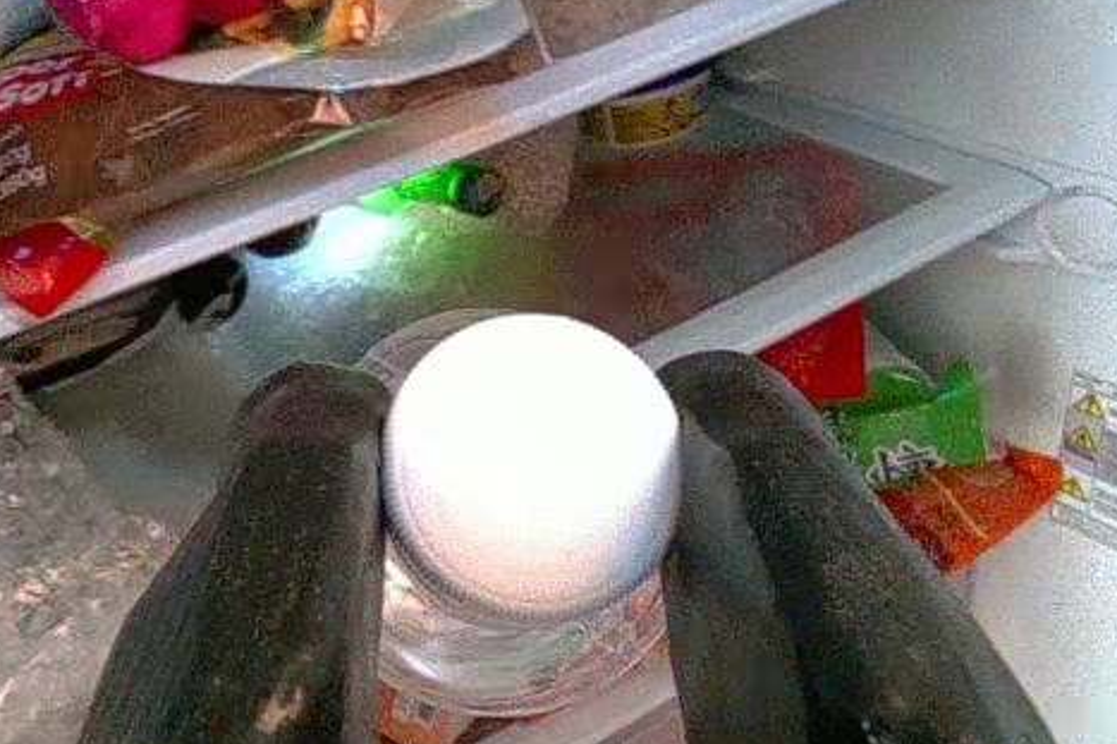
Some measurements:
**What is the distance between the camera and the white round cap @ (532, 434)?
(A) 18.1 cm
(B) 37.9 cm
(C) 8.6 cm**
C

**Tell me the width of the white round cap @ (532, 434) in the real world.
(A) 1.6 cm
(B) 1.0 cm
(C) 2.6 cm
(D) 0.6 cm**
C

